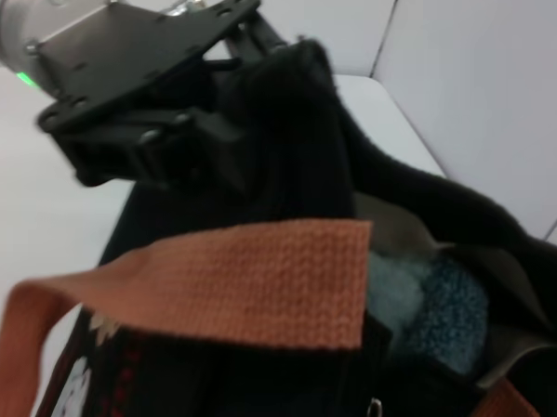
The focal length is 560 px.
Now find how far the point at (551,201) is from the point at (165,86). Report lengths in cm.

They're about 45.1 cm apart.

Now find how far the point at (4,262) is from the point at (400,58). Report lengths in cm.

They're about 53.7 cm apart.

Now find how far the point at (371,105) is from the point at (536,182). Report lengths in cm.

They're about 27.1 cm apart.

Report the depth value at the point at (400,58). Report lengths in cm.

Around 74.5 cm.

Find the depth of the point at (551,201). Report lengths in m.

Its depth is about 0.515 m.

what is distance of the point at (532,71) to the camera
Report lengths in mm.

About 530 mm from the camera.

